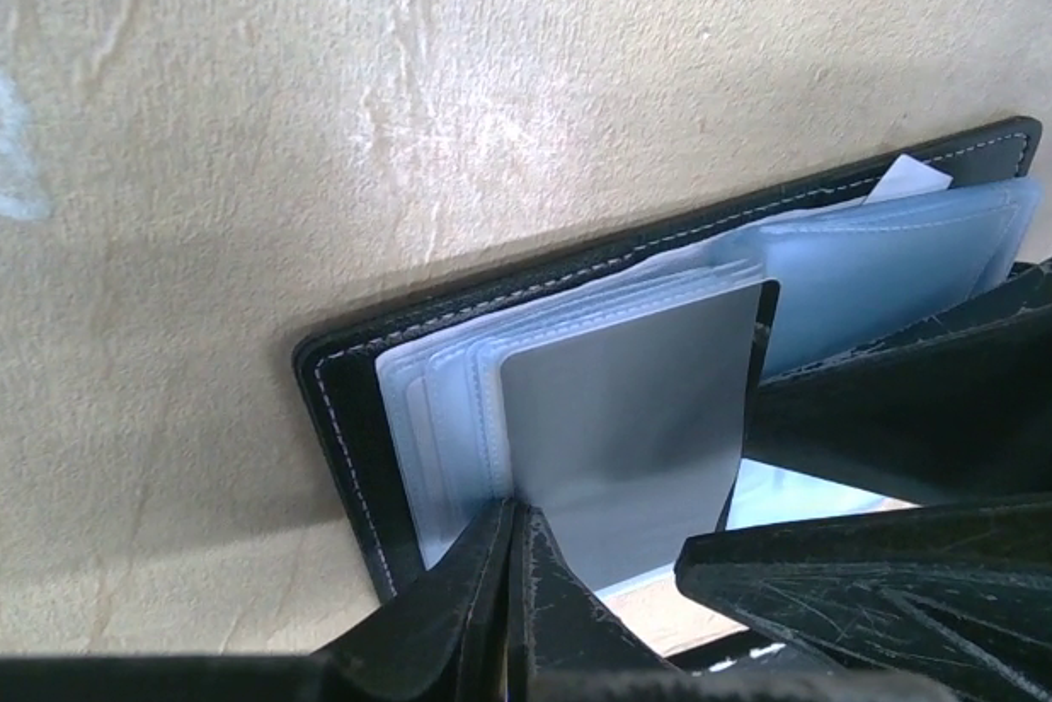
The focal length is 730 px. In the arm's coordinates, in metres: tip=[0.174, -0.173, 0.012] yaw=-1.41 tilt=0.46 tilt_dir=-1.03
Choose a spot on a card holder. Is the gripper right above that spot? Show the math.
Card holder: at (984, 155)
Going straight down, the gripper lands at: (494, 483)
Error right in the picture: about 0.108 m
Error up in the picture: about 0.058 m
Picture right, in the arm's axes = (cos(yaw), sin(yaw)) = (cos(-1.41), sin(-1.41)) = (0.160, -0.987)
Picture up, in the arm's axes = (-sin(yaw), cos(yaw)) = (0.987, 0.160)
Move = error right * picture right + error up * picture up = 0.108 * (0.160, -0.987) + 0.058 * (0.987, 0.160) = (0.075, -0.097) m
Target = tip + move = (0.174, -0.173) + (0.075, -0.097) = (0.249, -0.270) m
Length of the move = sqrt(0.075^2 + (-0.097)^2) = 0.123 m
Lined up (within 0.02 m)? 0.123 >= 0.02, so no
